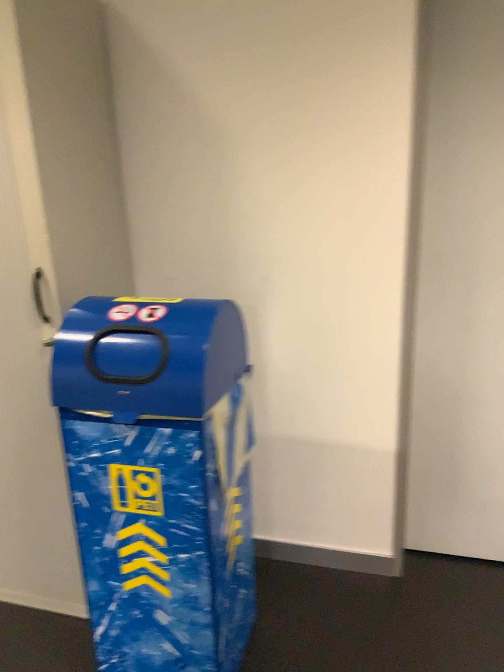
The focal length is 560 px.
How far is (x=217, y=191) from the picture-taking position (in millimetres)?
1732

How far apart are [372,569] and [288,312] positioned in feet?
3.19

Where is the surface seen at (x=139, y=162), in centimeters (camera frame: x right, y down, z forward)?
(-36, -53, 178)

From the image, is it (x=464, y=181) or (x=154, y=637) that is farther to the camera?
(x=464, y=181)

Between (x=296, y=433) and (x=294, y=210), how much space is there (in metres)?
0.75

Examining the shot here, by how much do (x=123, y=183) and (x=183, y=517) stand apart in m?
1.07

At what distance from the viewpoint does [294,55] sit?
1.56m

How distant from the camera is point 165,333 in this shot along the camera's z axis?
4.14 ft

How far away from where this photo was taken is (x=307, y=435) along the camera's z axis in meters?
1.90

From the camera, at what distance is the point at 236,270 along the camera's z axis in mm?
1795

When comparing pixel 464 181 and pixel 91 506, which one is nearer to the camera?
pixel 91 506

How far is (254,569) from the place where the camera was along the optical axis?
6.52 feet

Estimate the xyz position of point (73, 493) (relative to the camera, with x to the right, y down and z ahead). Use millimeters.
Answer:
(-447, 416, 1405)

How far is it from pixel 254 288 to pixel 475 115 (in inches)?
32.3

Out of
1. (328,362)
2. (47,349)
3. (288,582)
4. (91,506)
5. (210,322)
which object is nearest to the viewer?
(210,322)

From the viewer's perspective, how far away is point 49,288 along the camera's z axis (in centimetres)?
149

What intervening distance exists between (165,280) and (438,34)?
1.09 meters

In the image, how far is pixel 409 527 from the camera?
2.06m

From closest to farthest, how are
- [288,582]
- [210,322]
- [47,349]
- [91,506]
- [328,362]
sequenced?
[210,322]
[91,506]
[47,349]
[328,362]
[288,582]

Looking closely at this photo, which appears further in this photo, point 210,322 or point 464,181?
point 464,181

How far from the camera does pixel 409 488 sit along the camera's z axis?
201 centimetres

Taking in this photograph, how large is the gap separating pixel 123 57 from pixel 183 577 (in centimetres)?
149

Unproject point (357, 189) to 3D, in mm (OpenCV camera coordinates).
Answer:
(309, -407, 1625)
